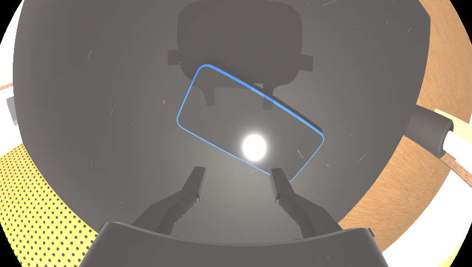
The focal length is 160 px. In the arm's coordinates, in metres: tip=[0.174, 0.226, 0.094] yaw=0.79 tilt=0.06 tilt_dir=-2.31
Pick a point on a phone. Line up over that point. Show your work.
Phone: pixel (247, 123)
Spot straight below the gripper: (242, 136)
Error right in the image ≈ 0.004 m
Error up in the image ≈ 0.014 m
Image right, in the arm's axes = (cos(yaw), sin(yaw)) = (cos(0.79), sin(0.79)) = (0.704, 0.710)
Image up, in the arm's axes = (-sin(yaw), cos(yaw)) = (-0.710, 0.704)
Move = error right * image right + error up * image up = 0.004 * (0.704, 0.710) + 0.014 * (-0.710, 0.704) = (-0.007, 0.013) m
Goal = tip + move = (0.174, 0.226) + (-0.007, 0.013) = (0.167, 0.239) m
Distance to move = sqrt((-0.007)^2 + 0.013^2) = 0.015 m
Lined up to begin with (within 0.02 m)? 0.015 < 0.02, so yes
